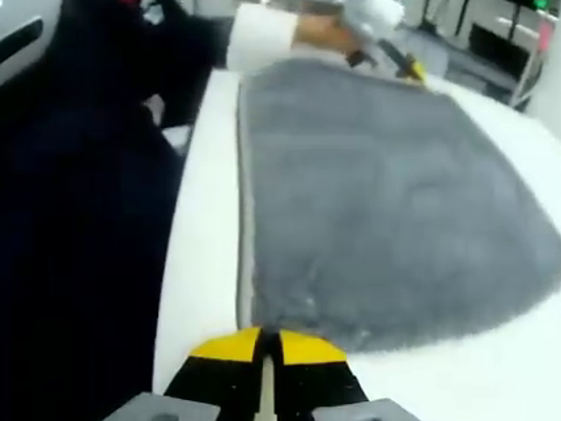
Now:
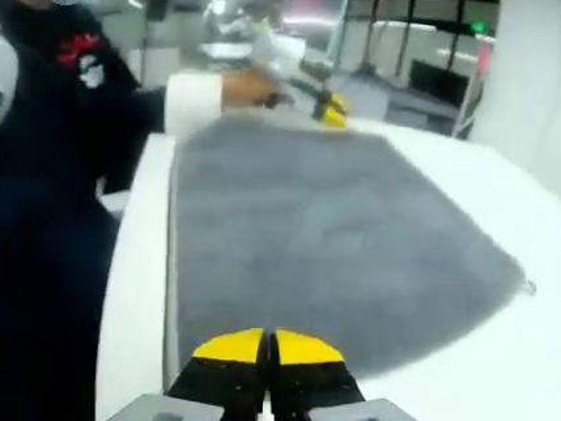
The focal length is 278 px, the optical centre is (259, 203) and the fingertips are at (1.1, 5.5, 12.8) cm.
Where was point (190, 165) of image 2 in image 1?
[260, 104]
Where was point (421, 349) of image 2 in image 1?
[476, 326]
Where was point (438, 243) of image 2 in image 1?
[505, 212]
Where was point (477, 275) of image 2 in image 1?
[535, 253]
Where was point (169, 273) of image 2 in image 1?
[243, 219]
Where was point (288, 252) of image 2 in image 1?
[365, 204]
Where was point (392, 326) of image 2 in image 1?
[456, 296]
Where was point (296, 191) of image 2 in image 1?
[369, 141]
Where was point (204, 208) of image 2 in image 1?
[278, 150]
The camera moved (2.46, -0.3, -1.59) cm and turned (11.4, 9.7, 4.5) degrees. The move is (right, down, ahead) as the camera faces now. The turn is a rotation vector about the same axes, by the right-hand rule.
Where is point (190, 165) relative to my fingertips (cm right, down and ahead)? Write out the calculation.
Same point in image 1: (260, 104)
Lens distortion: too large to triangulate
Depth ≈ 29.9 cm
Right of the camera ≈ -7.7 cm
Down from the camera ≈ -4.3 cm
Offset = (right, down, depth) - fingertips = (-7.7, -4.3, 29.9) - (1.1, 5.5, 12.8) = (-8.8, -9.8, 17.1) cm
Between the fingers? no
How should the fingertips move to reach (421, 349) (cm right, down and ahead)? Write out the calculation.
Same point in image 1: (476, 326)
Lens distortion: too large to triangulate
Depth ≈ 13.9 cm
Right of the camera ≈ 10.5 cm
Down from the camera ≈ 9.4 cm
Offset = (right, down, depth) - fingertips = (10.5, 9.4, 13.9) - (1.1, 5.5, 12.8) = (9.4, 3.9, 1.1) cm
Between the fingers? no
